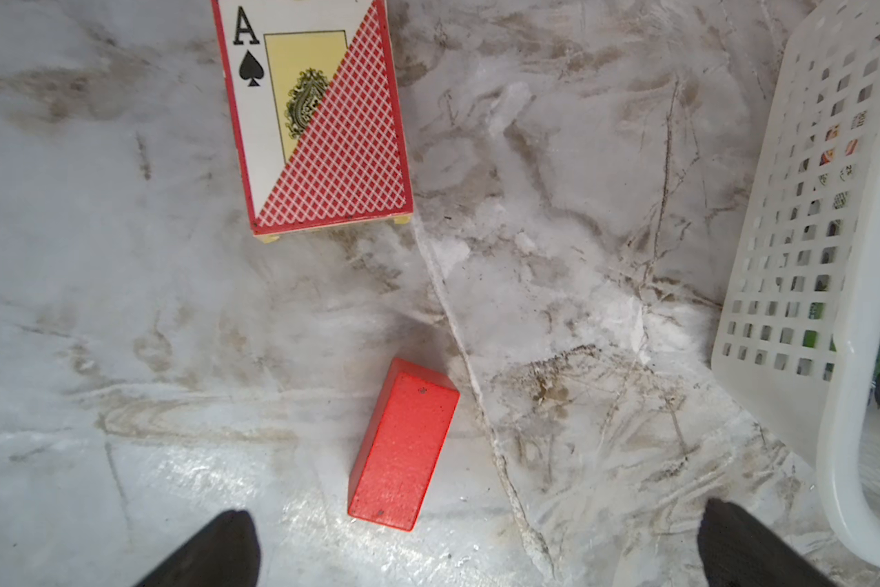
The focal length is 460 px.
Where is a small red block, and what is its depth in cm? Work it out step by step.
Position in the image: (415, 403)
Endpoints: (365, 434), (437, 459)
Size in the image = sqrt((437 - 365)^2 + (459 - 434)^2) = 76 px
True size: about 3.0 cm
Depth = focal length * true size / size in the image = 460 * 3.0 / 76 = 18.2 cm
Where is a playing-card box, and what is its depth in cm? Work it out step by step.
Position in the image: (301, 27)
Endpoints: (230, 108), (395, 84)
Size in the image = sqrt((395 - 230)^2 + (108 - 84)^2) = 167 px
True size: about 6.3 cm
Depth = focal length * true size / size in the image = 460 * 6.3 / 167 = 17.4 cm
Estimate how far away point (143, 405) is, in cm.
18.8
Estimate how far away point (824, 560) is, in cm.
27.7
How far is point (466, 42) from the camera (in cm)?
21.8
